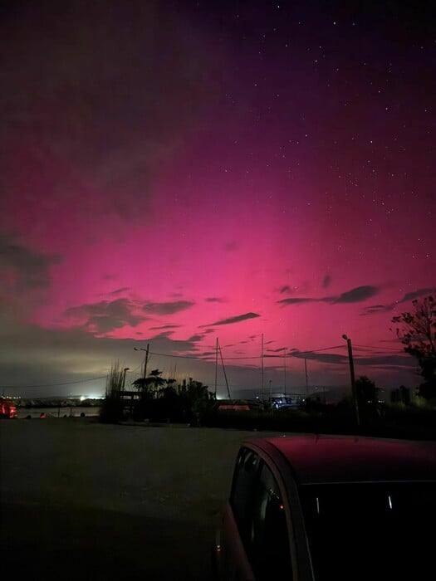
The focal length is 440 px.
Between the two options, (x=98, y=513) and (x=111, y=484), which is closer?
(x=98, y=513)

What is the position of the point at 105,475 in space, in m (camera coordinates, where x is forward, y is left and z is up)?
(9.27, 2.40, -3.92)

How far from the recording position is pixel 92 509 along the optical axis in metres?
7.09

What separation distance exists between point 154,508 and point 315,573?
618 centimetres

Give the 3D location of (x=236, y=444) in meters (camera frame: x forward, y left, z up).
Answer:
(10.81, -0.45, -3.81)

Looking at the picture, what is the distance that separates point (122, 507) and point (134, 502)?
0.37 meters

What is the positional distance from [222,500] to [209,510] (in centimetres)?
65

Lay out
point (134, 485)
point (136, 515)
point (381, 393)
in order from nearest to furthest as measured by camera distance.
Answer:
point (136, 515), point (134, 485), point (381, 393)

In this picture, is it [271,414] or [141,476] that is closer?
[141,476]

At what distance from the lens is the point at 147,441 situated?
37.7ft

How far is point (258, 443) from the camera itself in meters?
2.92

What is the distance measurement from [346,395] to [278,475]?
1098 inches

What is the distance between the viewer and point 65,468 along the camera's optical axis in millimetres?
9617

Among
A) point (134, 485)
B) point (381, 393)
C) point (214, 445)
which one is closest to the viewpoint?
point (134, 485)

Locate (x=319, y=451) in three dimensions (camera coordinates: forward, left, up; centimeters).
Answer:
(244, -56, -90)

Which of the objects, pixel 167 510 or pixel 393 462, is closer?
pixel 393 462

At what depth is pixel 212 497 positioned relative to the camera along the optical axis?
7.83m

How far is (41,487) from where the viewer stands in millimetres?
8523

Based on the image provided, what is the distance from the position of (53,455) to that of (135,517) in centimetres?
487

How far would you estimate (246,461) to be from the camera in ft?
10.3

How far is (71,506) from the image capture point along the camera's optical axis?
23.6 feet

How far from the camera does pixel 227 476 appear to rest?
29.2 ft

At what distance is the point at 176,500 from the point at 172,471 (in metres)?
1.72
